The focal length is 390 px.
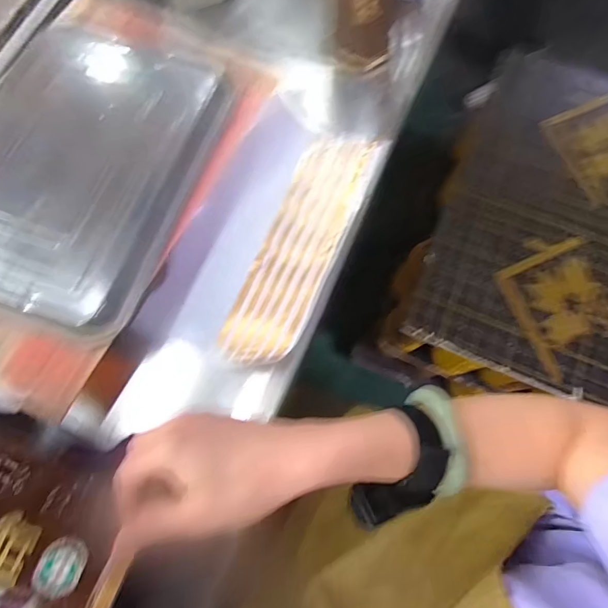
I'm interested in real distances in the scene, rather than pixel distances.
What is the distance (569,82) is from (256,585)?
3.225 ft

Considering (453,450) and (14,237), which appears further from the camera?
(14,237)

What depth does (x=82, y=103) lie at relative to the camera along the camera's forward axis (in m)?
0.42

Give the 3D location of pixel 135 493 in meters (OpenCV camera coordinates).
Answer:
(-0.112, 0.126, 0.258)

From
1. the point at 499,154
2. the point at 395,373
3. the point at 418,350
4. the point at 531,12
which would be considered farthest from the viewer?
the point at 531,12

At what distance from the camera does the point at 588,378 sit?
1.929ft

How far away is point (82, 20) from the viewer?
0.47 m

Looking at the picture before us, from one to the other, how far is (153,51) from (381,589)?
1.970 ft

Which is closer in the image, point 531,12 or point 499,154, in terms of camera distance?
point 499,154

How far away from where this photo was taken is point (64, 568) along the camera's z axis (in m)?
0.25

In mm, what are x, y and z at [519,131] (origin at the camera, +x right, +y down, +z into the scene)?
(379, -303, 692)

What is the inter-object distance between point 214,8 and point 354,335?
700mm

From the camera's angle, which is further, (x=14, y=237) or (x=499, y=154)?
(x=499, y=154)

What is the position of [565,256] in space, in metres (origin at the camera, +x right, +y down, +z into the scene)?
(0.427, -0.078, 0.639)

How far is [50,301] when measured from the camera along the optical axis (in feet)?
1.19

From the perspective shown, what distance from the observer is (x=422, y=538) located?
0.36 meters

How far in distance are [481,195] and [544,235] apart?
12.4 cm

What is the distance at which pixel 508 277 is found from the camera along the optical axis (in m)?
0.62

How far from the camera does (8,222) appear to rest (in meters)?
0.38

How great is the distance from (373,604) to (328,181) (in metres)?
0.42

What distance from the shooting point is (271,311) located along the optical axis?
1.361 ft

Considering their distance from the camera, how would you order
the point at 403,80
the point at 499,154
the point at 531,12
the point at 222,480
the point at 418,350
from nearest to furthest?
the point at 222,480 < the point at 403,80 < the point at 499,154 < the point at 418,350 < the point at 531,12

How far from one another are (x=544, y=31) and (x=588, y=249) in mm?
958
